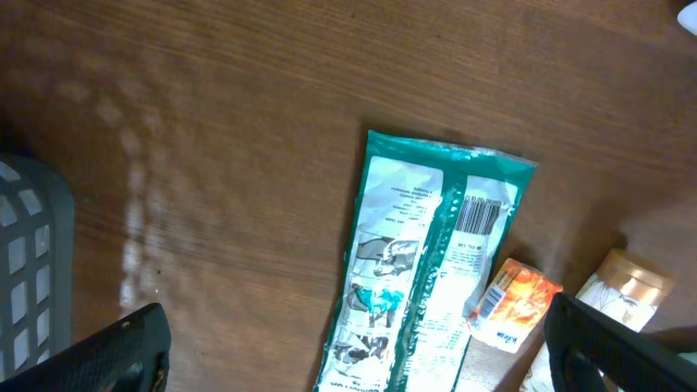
**Question:** If the orange packet near column 512, row 308 marks the destination, how far should the green-and-white plastic packet near column 441, row 191 travel left/right, up/down and forward/back as the camera sees it? Report lengths in centimetres.
**Answer:** right: 6.5; down: 9.9; forward: 1.7

**Question:** Going from the green-and-white plastic packet near column 441, row 191 to the barcode near column 480, row 211, what are the camera-frame left/right, up/down and forward/back distances? Report lengths in centimetres.
**Answer:** right: 3.5; down: 1.7; forward: 0.9

